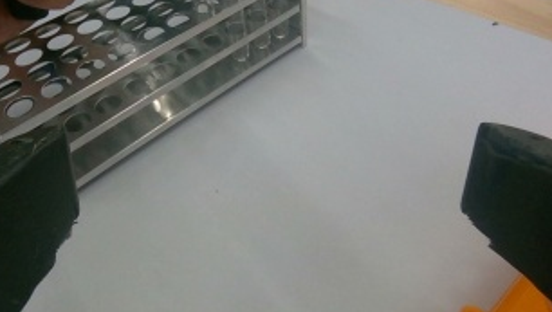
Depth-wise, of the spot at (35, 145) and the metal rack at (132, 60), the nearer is the spot at (35, 145).
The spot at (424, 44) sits 344mm from the camera.
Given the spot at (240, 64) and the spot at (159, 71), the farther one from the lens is the spot at (240, 64).
